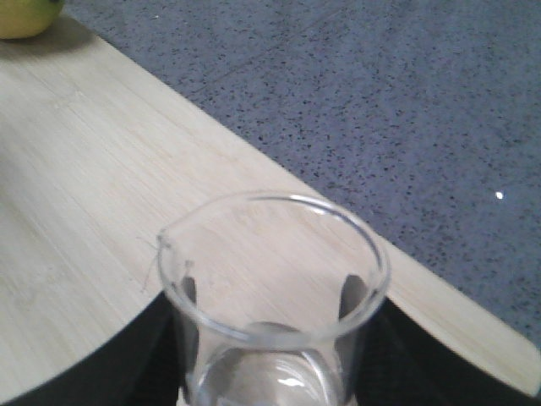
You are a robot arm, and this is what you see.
(1) Between the point at (217, 52) and the point at (478, 31), what's the distance? Answer in cm. Tell me briefly.
Solution: roughly 19.5 centimeters
(2) Can you measure the point at (190, 388) to the point at (403, 90)? Answer in cm. Tell me briefly.
Solution: It's about 21.7 centimeters.
(3) I'm wondering how far the point at (350, 360) is from the point at (309, 117). Answer in cm. Tell me briefly.
Solution: Somewhere around 16.4 centimeters.
(4) How far into the scene is the point at (350, 360), counting from the camera? Answer in cm. Tell me briefly.
Solution: Roughly 11.0 centimeters.
(5) How far away does the point at (190, 388) sit from the point where this was shot? Answer in cm. Tell me briefly.
Solution: The camera is 11.9 centimeters from the point at (190, 388).
(6) Who is nearer to the camera, the point at (478, 31) or the point at (180, 386)? Tell me briefly.
Solution: Should be the point at (180, 386).
(7) Report the depth value at the point at (403, 90). Answer in cm. Tell me briefly.
Solution: It's 26.5 centimeters away.
